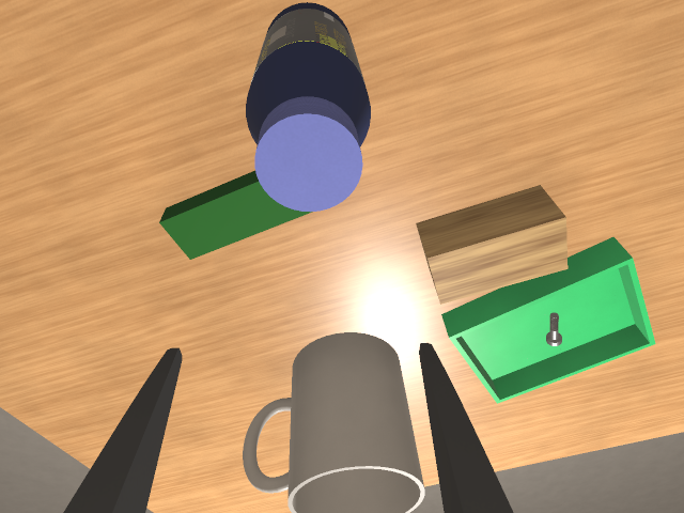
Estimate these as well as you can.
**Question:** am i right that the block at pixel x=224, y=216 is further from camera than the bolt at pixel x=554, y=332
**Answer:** Nope.

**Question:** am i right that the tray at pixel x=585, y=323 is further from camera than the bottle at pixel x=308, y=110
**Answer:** Yep.

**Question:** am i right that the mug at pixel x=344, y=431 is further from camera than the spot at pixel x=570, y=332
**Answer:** Nope.

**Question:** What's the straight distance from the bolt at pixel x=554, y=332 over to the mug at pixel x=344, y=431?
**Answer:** Approximately 17.9 cm.

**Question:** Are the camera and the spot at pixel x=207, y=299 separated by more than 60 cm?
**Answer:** Nope.

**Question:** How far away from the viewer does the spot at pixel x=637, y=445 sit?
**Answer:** Approximately 212.9 cm.

